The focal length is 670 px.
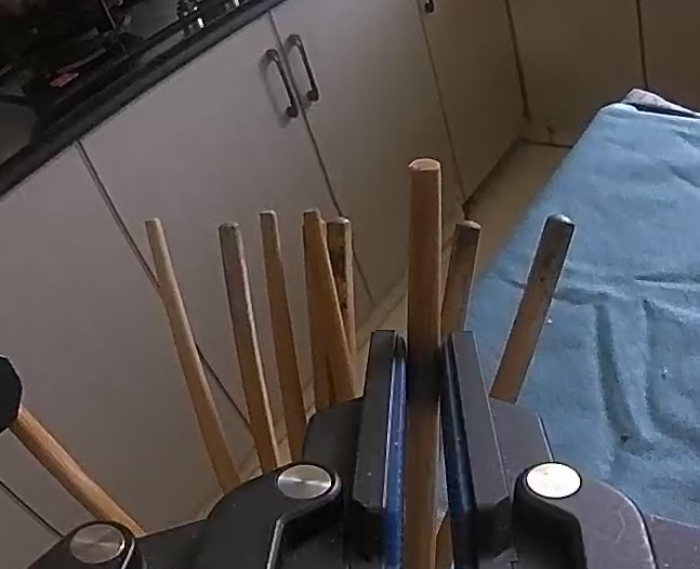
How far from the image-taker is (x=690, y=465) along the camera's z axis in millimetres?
303

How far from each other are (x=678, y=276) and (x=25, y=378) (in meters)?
0.813

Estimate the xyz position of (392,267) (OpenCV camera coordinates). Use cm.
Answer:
(9.2, -3.6, 146.3)

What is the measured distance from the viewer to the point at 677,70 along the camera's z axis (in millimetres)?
1388

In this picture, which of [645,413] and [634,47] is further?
[634,47]

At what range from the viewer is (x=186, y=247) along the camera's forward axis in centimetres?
101.3

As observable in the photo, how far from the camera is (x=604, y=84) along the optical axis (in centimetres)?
155.8

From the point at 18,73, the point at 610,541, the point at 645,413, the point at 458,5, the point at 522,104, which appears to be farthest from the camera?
the point at 522,104

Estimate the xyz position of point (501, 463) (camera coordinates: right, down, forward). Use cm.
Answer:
(2.0, 2.5, 8.7)

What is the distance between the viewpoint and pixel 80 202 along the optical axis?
0.848m

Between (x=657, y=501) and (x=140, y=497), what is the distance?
95.0 centimetres

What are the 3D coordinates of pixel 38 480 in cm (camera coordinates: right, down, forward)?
(-47.0, 31.0, 90.0)

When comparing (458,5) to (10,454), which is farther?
(458,5)

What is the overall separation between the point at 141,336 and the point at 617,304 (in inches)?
30.25

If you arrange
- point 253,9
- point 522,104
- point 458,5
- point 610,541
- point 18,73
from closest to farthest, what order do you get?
1. point 610,541
2. point 253,9
3. point 18,73
4. point 458,5
5. point 522,104

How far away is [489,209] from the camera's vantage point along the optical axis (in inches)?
65.13

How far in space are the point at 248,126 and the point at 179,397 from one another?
46.2cm

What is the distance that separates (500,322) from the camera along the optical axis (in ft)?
1.366

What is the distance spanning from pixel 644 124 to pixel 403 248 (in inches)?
38.03

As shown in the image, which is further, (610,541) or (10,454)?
(10,454)

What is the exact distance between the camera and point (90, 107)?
32.42 inches

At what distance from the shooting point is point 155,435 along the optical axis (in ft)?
3.471
